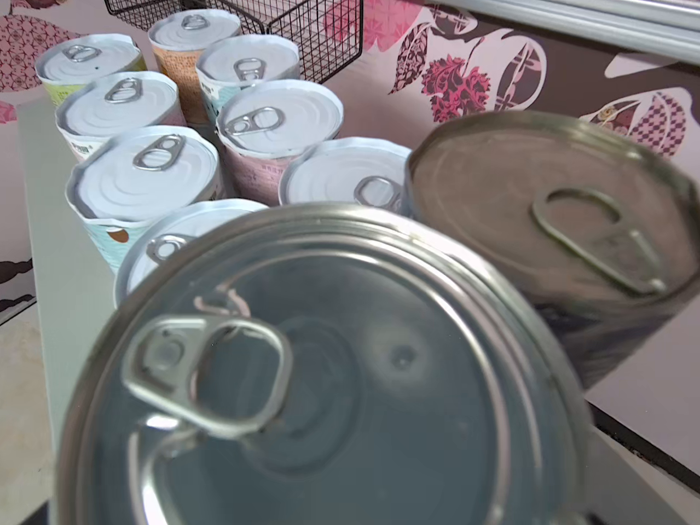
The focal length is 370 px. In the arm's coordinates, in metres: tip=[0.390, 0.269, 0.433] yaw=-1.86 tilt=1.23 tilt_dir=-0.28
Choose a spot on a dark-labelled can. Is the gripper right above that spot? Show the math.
Dark-labelled can: pixel (567, 203)
Spot straight below the gripper: (302, 464)
Gap right in the picture ≈ 0.069 m
Gap up in the picture ≈ 0.046 m
Picture right, in the arm's axes = (cos(yaw), sin(yaw)) = (cos(-1.86), sin(-1.86)) = (-0.285, -0.958)
Picture up, in the arm's axes = (-sin(yaw), cos(yaw)) = (0.958, -0.285)
Move = gap right * picture right + gap up * picture up = 0.069 * (-0.285, -0.958) + 0.046 * (0.958, -0.285) = (0.024, -0.079) m
New position = tip + move = (0.390, 0.269) + (0.024, -0.079) = (0.414, 0.190) m
Distance to move = sqrt(0.024^2 + (-0.079)^2) = 0.083 m
Lined up (within 0.02 m)? 0.083 >= 0.02, so no
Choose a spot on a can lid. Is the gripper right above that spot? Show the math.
Can lid: pixel (187, 29)
Spot straight below the gripper: (302, 464)
Gap right in the picture ≈ -0.093 m
Gap up in the picture ≈ 0.304 m
Picture right, in the arm's axes = (cos(yaw), sin(yaw)) = (cos(-1.86), sin(-1.86)) = (-0.285, -0.958)
Picture up, in the arm's axes = (-sin(yaw), cos(yaw)) = (0.958, -0.285)
Move = gap right * picture right + gap up * picture up = -0.093 * (-0.285, -0.958) + 0.304 * (0.958, -0.285) = (0.318, 0.002) m
New position = tip + move = (0.390, 0.269) + (0.318, 0.002) = (0.708, 0.271) m
Distance to move = sqrt(0.318^2 + 0.002^2) = 0.318 m
Lined up (within 0.02 m)? 0.318 >= 0.02, so no
